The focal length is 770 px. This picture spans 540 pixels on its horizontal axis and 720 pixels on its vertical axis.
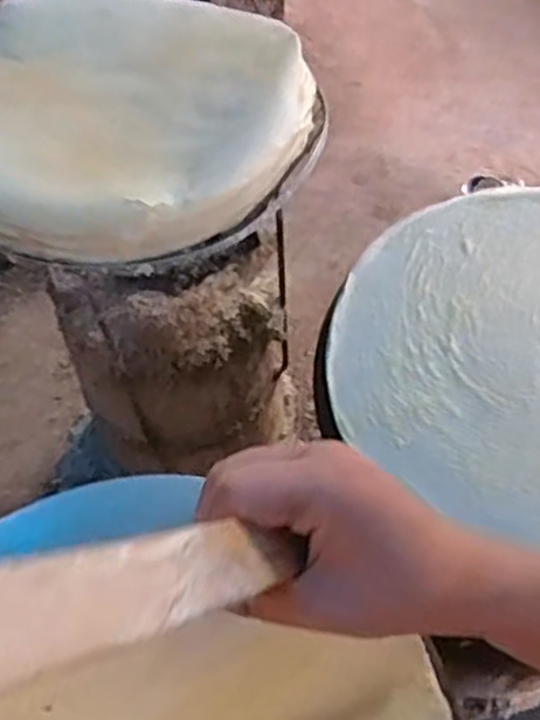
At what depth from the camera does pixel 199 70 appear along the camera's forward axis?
2.606 feet

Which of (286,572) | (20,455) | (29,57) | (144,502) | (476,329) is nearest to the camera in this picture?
(286,572)

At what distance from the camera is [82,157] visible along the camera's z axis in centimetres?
72.0

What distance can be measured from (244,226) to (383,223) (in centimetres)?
113.1

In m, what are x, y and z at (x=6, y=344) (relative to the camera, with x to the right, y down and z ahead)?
(-0.542, -0.036, 1.674)

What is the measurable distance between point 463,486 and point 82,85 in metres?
0.56

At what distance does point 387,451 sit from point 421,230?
0.23m

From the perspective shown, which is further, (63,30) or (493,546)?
(63,30)

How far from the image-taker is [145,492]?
564 millimetres

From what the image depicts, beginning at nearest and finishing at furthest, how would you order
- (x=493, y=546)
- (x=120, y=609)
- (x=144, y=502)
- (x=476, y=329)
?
(x=120, y=609) → (x=493, y=546) → (x=144, y=502) → (x=476, y=329)

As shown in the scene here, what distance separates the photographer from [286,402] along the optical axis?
1267 millimetres

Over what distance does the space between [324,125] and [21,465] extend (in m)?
1.01

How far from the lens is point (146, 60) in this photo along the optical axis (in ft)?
2.69

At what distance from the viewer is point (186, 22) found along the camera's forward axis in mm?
839

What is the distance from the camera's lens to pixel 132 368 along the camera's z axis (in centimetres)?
92.7

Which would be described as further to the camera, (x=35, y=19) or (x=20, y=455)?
(x=20, y=455)

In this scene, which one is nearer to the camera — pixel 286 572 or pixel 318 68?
pixel 286 572

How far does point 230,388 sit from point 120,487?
464 millimetres

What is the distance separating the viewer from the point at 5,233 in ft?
2.26

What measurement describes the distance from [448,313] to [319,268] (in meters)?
1.12

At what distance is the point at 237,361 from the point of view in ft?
3.24

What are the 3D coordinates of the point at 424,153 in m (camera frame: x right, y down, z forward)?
(0.411, -0.547, 1.983)

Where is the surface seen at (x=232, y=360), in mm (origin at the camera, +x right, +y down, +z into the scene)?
(-46, 0, 982)
